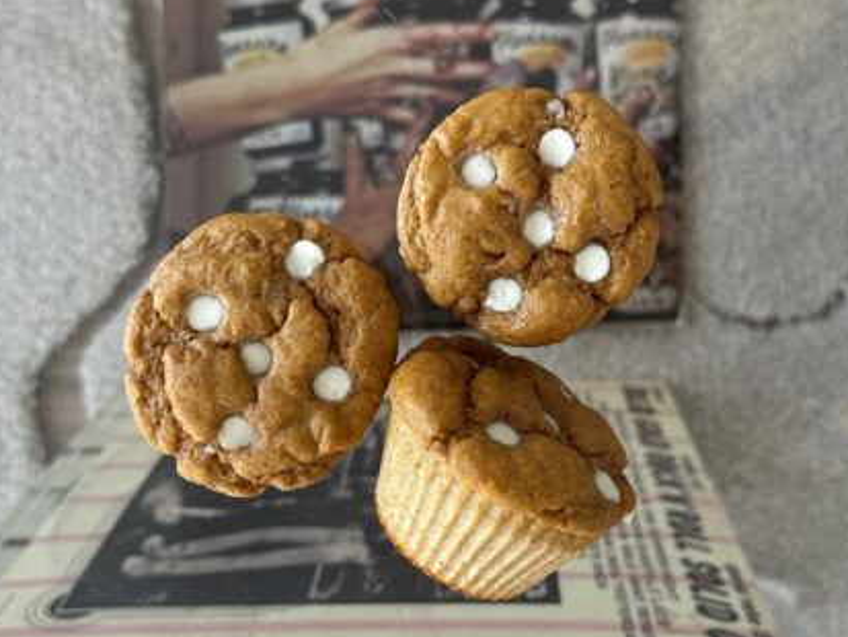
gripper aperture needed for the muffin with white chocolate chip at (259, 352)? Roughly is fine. 7 centimetres.
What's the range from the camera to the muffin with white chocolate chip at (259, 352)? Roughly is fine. 29 centimetres.
